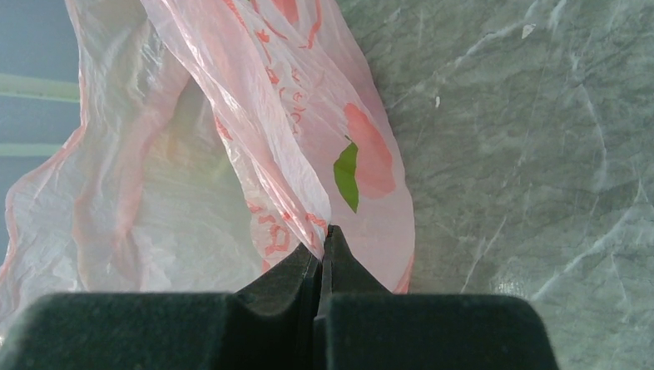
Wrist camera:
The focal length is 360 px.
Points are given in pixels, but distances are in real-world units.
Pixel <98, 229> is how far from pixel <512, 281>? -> ~286 millimetres
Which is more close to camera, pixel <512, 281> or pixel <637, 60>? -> Pixel <637, 60>
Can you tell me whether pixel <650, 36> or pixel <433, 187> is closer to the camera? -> Pixel <650, 36>
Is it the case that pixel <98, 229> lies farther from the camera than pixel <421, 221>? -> No
